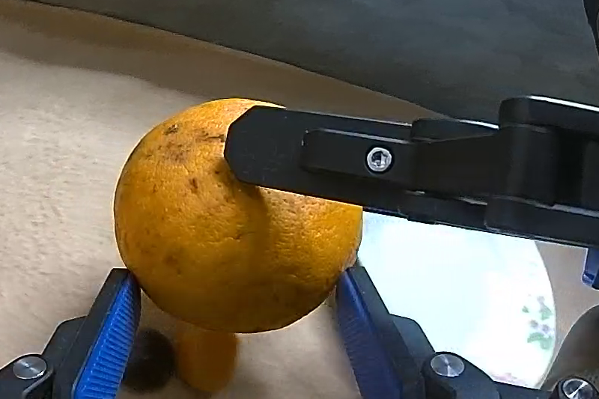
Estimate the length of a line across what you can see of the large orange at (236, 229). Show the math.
Real span ≈ 6.6 cm
Endpoints: (156, 125), (304, 317)
Span in the image = √((304 - 156)² + (317 - 125)²) = 242 px
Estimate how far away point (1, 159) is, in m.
0.183
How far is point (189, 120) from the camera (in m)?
0.127
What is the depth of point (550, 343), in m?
0.221
